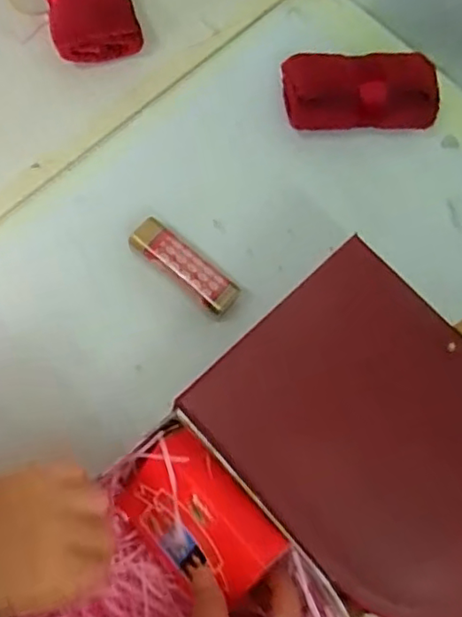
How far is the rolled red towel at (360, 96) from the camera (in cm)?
58.1
